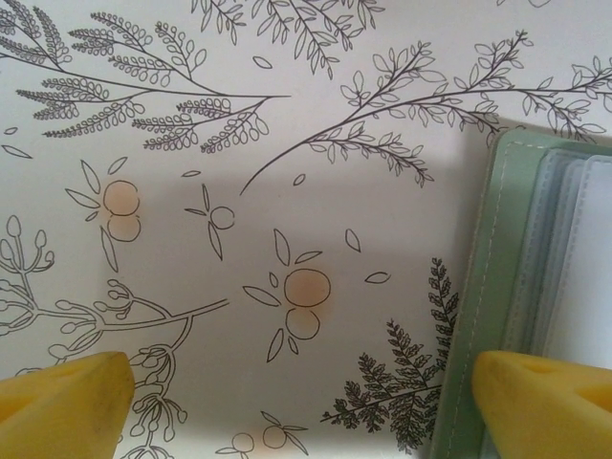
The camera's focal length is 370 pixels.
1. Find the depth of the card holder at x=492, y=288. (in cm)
10.1
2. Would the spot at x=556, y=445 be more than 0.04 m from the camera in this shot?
yes
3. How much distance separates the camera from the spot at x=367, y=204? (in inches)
4.0
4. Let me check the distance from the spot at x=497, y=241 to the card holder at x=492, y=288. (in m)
0.013
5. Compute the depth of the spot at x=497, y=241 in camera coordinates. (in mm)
101
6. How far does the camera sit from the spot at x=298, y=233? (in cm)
10.3
